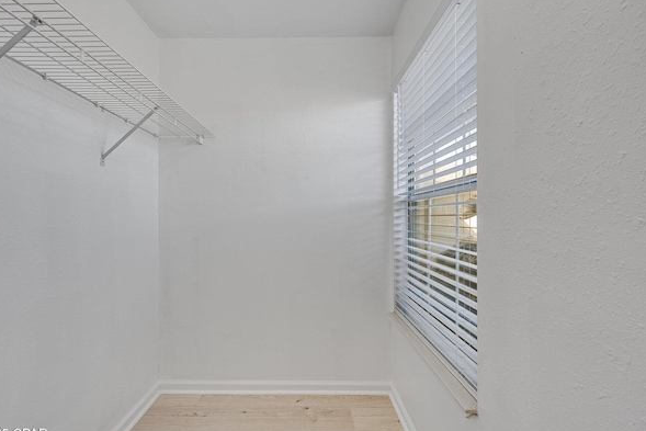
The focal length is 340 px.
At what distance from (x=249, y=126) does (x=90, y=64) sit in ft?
2.87

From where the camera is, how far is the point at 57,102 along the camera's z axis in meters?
1.29

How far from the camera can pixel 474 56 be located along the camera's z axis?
43.8 inches

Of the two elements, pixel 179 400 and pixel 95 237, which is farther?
pixel 179 400

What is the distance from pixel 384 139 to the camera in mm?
2164

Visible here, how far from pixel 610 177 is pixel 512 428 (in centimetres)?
64

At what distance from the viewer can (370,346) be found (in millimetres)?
2140

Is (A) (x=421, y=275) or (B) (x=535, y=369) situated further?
(A) (x=421, y=275)

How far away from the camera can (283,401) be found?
201cm

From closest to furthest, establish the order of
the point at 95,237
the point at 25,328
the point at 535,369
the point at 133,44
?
1. the point at 535,369
2. the point at 25,328
3. the point at 95,237
4. the point at 133,44

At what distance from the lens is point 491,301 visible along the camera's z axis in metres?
0.93

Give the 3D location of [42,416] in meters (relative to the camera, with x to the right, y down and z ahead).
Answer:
(-1.02, 0.73, 1.20)

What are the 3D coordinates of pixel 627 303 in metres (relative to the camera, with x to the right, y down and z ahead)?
(0.47, 0.14, 0.53)

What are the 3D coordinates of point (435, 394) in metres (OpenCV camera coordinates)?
(0.46, 0.73, 1.36)

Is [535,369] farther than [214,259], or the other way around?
[214,259]

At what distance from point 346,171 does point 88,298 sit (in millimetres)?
1512

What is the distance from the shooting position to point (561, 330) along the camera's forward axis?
665 millimetres

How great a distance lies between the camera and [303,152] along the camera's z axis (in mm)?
2152

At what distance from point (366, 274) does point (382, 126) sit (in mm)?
951

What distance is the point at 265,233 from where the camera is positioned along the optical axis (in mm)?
2152

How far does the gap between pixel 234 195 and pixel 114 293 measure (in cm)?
85

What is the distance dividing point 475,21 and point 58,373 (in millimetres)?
1957

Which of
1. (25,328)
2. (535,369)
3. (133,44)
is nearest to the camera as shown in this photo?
(535,369)
